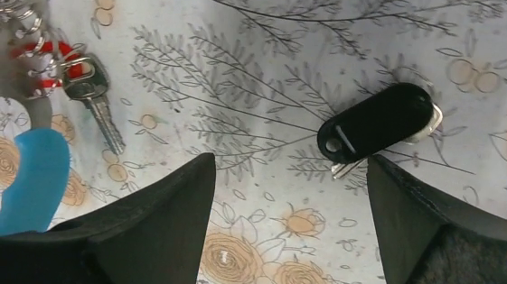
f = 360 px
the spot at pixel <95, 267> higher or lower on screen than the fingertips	lower
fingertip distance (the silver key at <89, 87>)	11 cm
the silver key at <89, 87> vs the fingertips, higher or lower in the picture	higher
